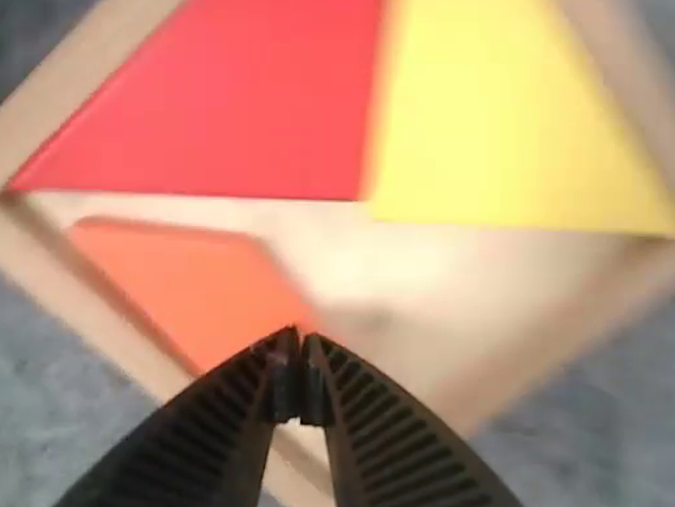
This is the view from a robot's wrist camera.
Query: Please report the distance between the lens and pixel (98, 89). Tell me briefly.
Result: Pixel (98, 89) sits about 114mm away.
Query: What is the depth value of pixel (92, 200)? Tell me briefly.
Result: Close to 127mm.
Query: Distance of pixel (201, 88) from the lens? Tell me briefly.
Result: Estimated at 116mm.
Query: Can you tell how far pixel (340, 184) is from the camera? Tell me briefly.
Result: Depth: 125mm.
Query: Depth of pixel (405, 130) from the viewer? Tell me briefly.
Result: About 122mm.
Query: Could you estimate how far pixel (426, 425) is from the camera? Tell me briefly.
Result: The camera is 98mm from pixel (426, 425).
